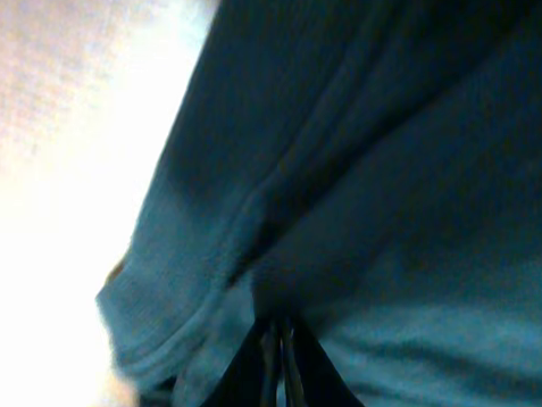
Input: Out of the spot at x=184, y=259 and the spot at x=110, y=71, which is closer in?
Output: spot at x=110, y=71
Input: How far away from the viewer does the spot at x=392, y=382 sit? Use cm. Digits only.
Output: 11
Input: depth of the spot at x=310, y=287
Use cm. Digits only.
Output: 9
Input: Tell me the distance between the camera and the spot at x=448, y=151. Use cm. Digits only.
Output: 7
